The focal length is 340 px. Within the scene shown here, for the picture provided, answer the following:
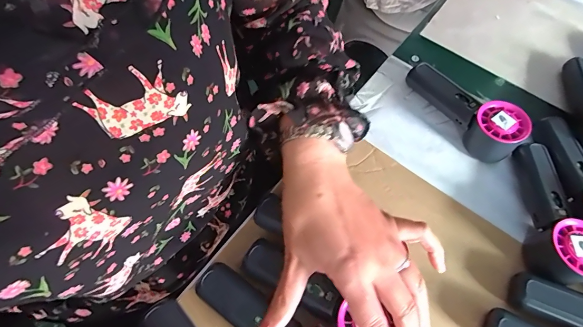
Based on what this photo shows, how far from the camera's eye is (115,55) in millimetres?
175

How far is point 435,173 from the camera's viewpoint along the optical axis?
40.3 cm

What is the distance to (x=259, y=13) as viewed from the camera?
31.5 centimetres

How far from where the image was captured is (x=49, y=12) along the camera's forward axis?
15.1cm

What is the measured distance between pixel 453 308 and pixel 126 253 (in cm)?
30.9

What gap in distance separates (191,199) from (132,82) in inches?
5.17

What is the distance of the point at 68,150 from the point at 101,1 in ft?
0.245

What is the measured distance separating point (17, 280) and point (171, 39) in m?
0.141

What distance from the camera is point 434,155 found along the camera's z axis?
412 mm

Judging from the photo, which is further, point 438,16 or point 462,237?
point 438,16

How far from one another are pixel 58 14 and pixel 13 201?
89mm

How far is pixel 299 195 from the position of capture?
0.270 metres

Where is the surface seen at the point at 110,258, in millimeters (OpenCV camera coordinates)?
(-118, 63, 233)

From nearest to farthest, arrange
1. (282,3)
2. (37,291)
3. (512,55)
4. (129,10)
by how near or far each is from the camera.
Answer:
1. (129,10)
2. (37,291)
3. (282,3)
4. (512,55)

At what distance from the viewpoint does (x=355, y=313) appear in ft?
0.827

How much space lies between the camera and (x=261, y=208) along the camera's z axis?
359 mm

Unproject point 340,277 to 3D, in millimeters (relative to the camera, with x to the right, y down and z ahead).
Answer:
(37, 85, 252)

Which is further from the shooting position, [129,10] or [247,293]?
[247,293]

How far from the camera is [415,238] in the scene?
0.288 metres

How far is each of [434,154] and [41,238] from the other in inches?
15.18

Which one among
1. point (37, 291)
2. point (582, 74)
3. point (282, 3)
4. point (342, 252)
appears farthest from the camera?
point (582, 74)

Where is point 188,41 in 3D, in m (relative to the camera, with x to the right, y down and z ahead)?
(-0.055, -0.067, 0.190)
